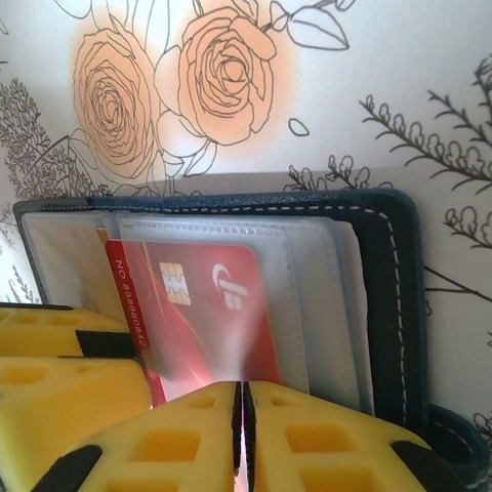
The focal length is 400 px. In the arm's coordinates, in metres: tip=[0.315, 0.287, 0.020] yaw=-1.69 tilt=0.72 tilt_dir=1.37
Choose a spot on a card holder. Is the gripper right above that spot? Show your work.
Card holder: pixel (382, 215)
Going straight down, the gripper lands at: (273, 374)
Error right in the image ≈ 0.024 m
Error up in the image ≈ 0.047 m
Image right, in the arm's axes = (cos(yaw), sin(yaw)) = (cos(-1.69), sin(-1.69)) = (-0.119, -0.993)
Image up, in the arm's axes = (-sin(yaw), cos(yaw)) = (0.993, -0.119)
Move = error right * image right + error up * image up = 0.024 * (-0.119, -0.993) + 0.047 * (0.993, -0.119) = (0.044, -0.029) m
New position = tip + move = (0.315, 0.287) + (0.044, -0.029) = (0.359, 0.258) m
Distance to move = sqrt(0.044^2 + (-0.029)^2) = 0.053 m
Lined up (within 0.02 m)? 0.053 >= 0.02, so no
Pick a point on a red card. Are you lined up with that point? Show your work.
Red card: pixel (200, 291)
Going straight down, the gripper lands at: (273, 374)
Error right in the image ≈ -0.016 m
Error up in the image ≈ 0.022 m
Image right, in the arm's axes = (cos(yaw), sin(yaw)) = (cos(-1.69), sin(-1.69)) = (-0.119, -0.993)
Image up, in the arm's axes = (-sin(yaw), cos(yaw)) = (0.993, -0.119)
Move = error right * image right + error up * image up = -0.016 * (-0.119, -0.993) + 0.022 * (0.993, -0.119) = (0.024, 0.013) m
New position = tip + move = (0.315, 0.287) + (0.024, 0.013) = (0.339, 0.300) m
Distance to move = sqrt(0.024^2 + 0.013^2) = 0.027 m
Lined up (within 0.02 m)? 0.027 >= 0.02, so no
